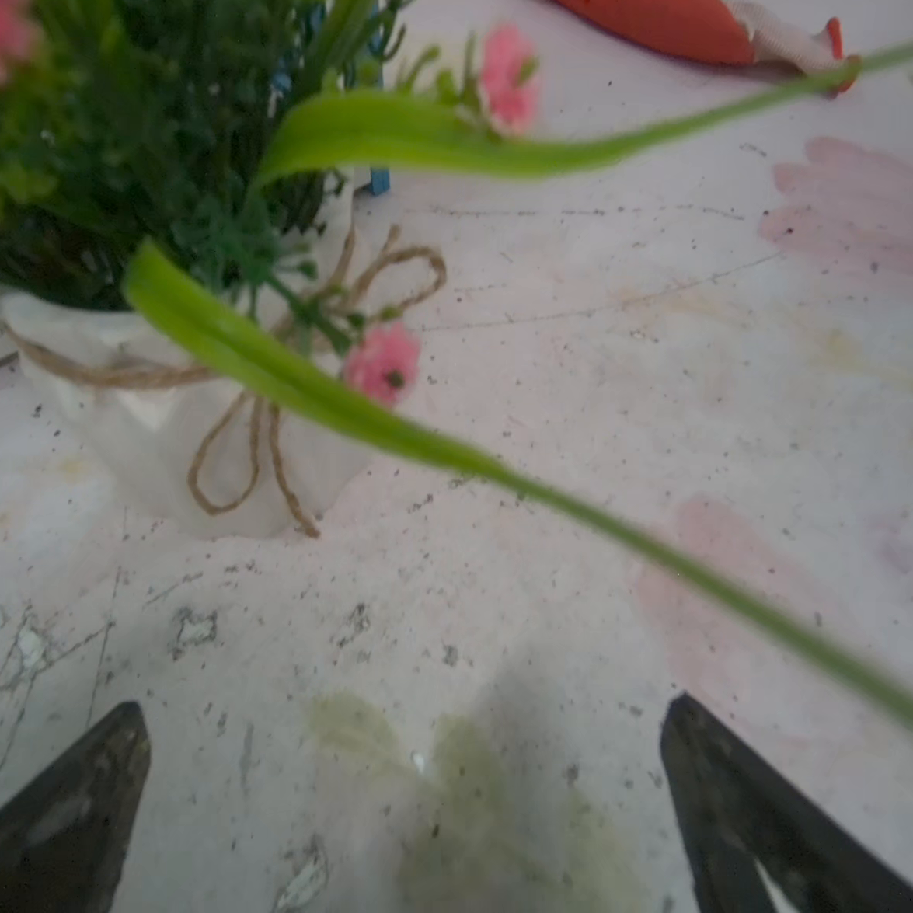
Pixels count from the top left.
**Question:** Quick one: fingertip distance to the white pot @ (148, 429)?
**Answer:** 0.075 metres

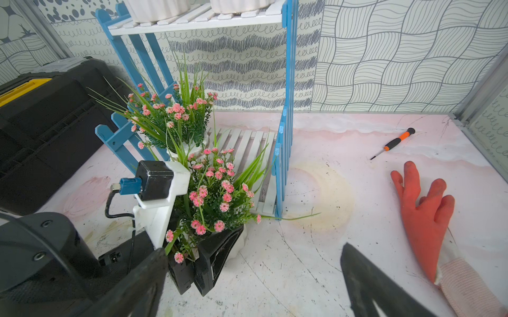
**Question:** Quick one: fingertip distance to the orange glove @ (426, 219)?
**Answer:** 0.329 metres

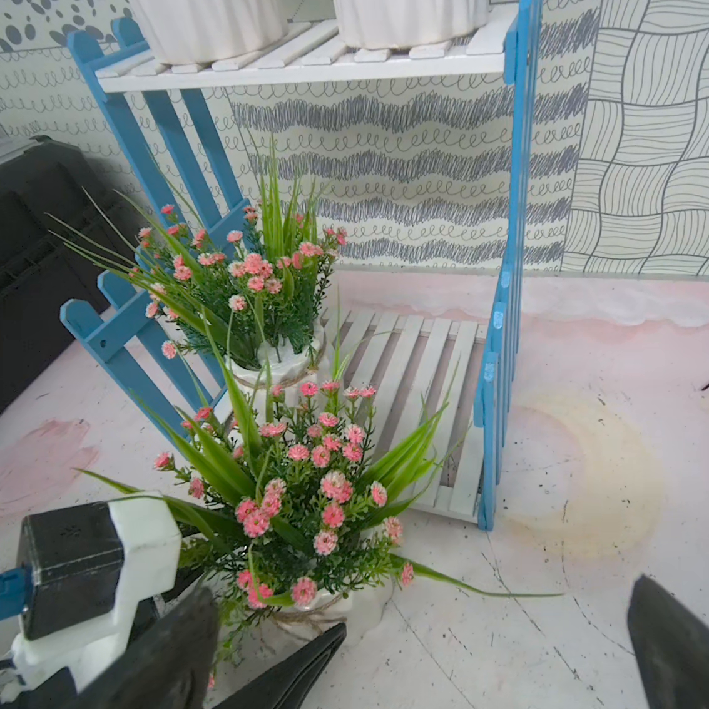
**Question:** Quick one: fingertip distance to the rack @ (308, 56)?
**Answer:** 0.265 metres

